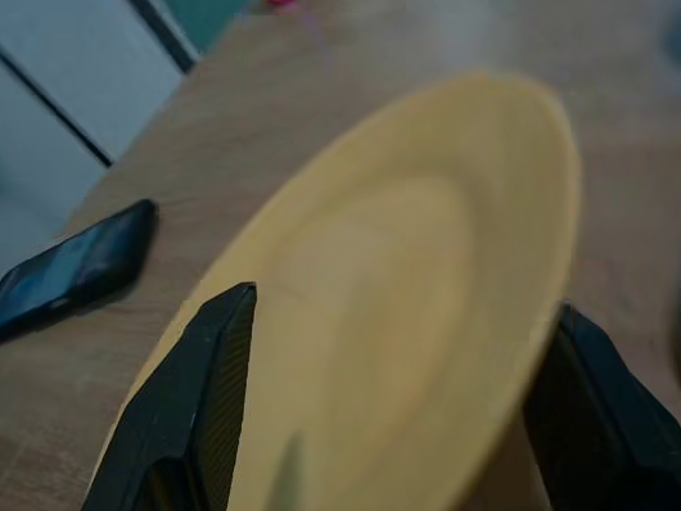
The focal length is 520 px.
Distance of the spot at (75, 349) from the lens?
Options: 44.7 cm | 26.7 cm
26.7 cm
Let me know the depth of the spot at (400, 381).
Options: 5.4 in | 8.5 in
5.4 in
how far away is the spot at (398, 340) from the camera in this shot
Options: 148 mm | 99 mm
148 mm
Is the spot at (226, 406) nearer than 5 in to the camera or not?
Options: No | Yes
Yes
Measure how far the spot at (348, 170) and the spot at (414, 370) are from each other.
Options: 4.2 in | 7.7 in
4.2 in
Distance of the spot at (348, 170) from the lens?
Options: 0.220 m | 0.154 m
0.220 m
